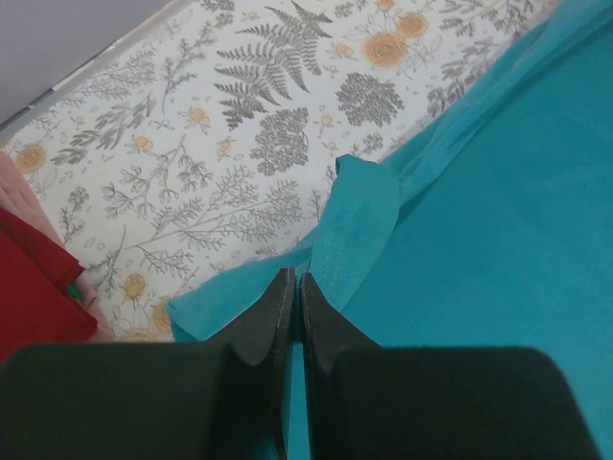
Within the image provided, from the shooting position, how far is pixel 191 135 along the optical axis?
1.144 feet

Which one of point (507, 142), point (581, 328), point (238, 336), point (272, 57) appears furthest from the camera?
point (272, 57)

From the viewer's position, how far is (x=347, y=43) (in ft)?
1.21

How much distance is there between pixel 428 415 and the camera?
0.096 feet

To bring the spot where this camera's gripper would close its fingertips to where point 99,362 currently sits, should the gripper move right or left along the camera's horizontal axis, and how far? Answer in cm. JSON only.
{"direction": "left", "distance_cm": 1.6}

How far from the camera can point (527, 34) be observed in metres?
0.35

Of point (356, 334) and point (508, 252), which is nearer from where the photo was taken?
point (356, 334)

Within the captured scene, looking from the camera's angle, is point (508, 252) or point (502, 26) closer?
point (508, 252)

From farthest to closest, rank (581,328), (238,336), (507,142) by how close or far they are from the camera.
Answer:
(507,142), (581,328), (238,336)

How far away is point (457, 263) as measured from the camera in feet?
1.00

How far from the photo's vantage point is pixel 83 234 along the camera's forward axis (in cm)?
32.7

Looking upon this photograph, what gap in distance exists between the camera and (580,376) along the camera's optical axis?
281 mm

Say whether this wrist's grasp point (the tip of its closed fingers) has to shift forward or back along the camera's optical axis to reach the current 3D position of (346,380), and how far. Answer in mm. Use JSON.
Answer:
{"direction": "back", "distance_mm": 118}

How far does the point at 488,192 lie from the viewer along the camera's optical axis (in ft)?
1.05

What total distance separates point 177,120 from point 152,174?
5.8 cm

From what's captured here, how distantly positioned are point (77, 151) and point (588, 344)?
0.47 metres

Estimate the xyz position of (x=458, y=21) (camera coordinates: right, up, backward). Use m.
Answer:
(0.160, 0.213, -0.373)

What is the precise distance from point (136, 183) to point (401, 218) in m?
0.24

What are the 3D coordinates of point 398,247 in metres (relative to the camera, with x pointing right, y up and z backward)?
(0.082, -0.012, -0.310)

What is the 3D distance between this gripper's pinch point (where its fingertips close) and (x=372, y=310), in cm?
16.5

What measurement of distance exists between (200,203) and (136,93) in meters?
0.14

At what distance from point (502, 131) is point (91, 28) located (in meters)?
0.40

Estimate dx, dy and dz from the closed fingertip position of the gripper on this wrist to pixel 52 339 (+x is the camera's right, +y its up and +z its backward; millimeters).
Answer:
(-158, -51, -90)

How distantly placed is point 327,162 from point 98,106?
0.23 m

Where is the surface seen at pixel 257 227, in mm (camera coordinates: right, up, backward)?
(-36, 5, -324)

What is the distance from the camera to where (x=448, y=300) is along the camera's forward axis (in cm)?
29.8

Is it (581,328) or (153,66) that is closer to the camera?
(581,328)
